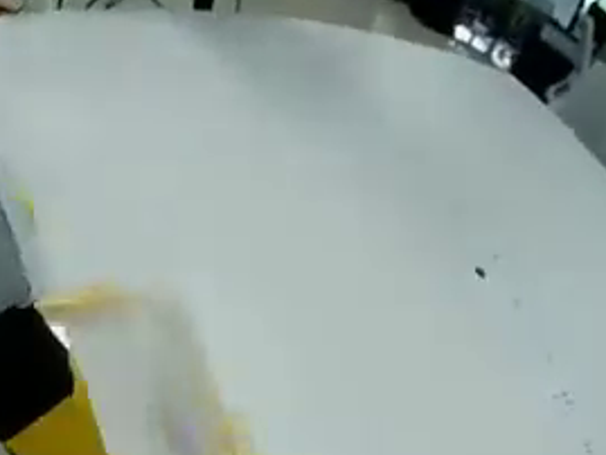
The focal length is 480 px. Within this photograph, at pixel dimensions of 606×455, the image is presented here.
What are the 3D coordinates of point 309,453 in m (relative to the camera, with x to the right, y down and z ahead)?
(0.008, 0.109, 0.218)

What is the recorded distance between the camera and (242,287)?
279 millimetres

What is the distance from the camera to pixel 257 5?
3056 mm

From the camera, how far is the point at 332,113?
0.483 m

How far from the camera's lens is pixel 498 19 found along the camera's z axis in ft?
13.525

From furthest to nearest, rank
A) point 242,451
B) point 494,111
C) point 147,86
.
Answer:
1. point 494,111
2. point 147,86
3. point 242,451

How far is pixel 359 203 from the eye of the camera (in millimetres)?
379

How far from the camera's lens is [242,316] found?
0.865ft

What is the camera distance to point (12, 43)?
44.0 cm

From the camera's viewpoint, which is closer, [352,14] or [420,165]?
[420,165]

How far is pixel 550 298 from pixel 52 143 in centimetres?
43.6

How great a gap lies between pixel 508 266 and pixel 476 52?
4393 millimetres

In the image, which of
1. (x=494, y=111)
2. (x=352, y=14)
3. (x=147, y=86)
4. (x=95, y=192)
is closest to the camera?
(x=95, y=192)

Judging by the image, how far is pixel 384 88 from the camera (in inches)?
23.05

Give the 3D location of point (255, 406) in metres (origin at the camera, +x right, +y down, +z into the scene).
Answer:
(-0.021, 0.089, 0.227)

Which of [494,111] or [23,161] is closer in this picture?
[23,161]

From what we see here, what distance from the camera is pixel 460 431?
25.9cm

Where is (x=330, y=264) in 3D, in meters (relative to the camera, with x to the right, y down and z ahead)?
(0.018, 0.024, 0.318)

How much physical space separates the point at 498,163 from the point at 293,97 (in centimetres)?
26.2

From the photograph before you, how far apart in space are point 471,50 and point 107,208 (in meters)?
4.591

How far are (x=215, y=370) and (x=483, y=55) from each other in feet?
15.270

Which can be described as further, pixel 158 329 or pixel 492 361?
pixel 492 361

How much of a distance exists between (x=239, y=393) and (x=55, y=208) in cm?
16.6
